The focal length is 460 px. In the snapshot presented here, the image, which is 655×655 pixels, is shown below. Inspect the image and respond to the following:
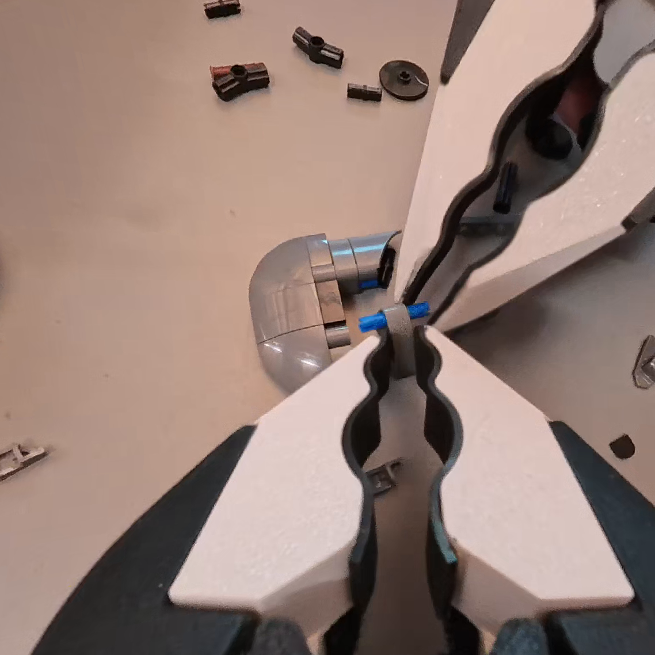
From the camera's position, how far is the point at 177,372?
0.171 m

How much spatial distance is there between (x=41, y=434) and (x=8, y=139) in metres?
0.120

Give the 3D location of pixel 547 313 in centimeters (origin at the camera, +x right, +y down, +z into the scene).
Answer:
(9.3, -0.5, 18.3)

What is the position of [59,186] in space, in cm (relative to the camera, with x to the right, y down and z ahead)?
(-9.8, -5.0, 20.3)

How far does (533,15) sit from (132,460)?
171mm

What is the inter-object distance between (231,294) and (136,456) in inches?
2.58

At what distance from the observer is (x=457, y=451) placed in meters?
0.082

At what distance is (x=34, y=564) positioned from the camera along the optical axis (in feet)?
0.472

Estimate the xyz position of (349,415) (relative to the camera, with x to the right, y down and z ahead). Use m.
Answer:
(0.005, 0.019, 0.095)

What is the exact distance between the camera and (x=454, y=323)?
14.8cm

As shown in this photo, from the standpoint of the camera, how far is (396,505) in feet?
0.493

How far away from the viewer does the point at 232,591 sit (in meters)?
0.063

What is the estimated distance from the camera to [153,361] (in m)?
0.172

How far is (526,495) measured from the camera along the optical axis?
0.071m

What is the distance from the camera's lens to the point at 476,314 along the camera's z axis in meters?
0.144
